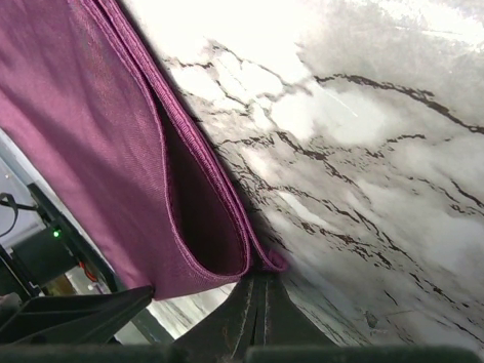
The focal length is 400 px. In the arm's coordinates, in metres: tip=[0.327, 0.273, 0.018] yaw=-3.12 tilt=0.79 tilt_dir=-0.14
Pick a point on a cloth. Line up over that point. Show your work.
Cloth: pixel (45, 48)
Where the gripper would land: (269, 270)
Error right in the picture ≈ -0.136 m
Error up in the picture ≈ 0.050 m
Picture right, in the arm's axes = (cos(yaw), sin(yaw)) = (cos(-3.12), sin(-3.12)) = (-1.000, -0.022)
Picture up, in the arm's axes = (-sin(yaw), cos(yaw)) = (0.022, -1.000)
Move = error right × picture right + error up × picture up = -0.136 × (-1.000, -0.022) + 0.050 × (0.022, -1.000) = (0.137, -0.047) m
Goal = tip + move = (0.327, 0.273) + (0.137, -0.047) = (0.464, 0.226) m
Length of the move = √(0.137² + (-0.047)²) = 0.145 m
Lined up before moving (within 0.02 m)? 0.145 ≥ 0.02, so no
